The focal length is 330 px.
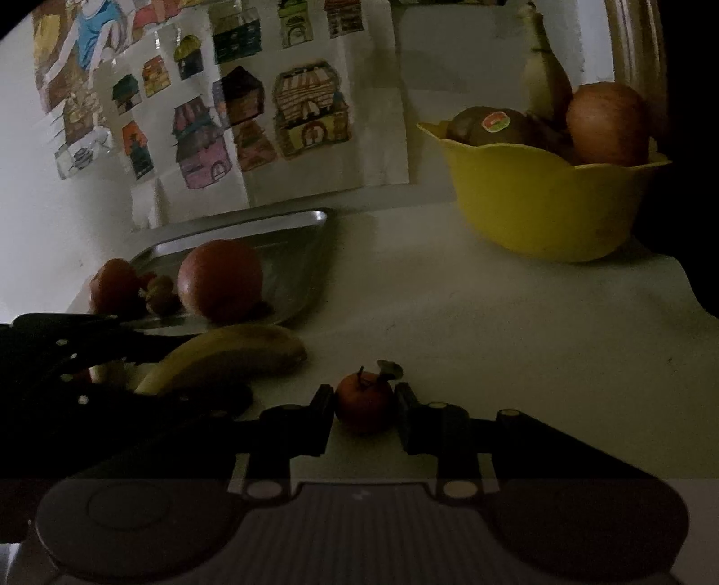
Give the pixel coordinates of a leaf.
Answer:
(390, 370)

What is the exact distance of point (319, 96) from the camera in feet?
0.993

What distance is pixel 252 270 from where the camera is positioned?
0.240 meters

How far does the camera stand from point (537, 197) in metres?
0.184

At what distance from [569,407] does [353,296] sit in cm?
17.2

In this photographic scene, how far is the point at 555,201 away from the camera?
0.589 feet

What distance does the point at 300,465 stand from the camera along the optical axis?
15.2 centimetres

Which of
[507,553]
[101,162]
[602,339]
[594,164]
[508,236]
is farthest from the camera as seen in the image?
[101,162]

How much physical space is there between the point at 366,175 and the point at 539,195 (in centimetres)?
22.4

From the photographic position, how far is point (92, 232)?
0.404 m

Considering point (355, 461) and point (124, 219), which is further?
point (124, 219)

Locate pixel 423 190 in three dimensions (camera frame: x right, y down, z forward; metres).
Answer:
(0.070, -0.140, 0.367)

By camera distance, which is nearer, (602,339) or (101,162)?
(602,339)

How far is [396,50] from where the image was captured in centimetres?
27.0

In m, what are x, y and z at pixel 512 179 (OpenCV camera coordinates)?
(0.094, -0.083, 0.184)

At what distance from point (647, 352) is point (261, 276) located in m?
0.282

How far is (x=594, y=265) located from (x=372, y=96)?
27.3 cm

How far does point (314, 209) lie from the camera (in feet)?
1.228
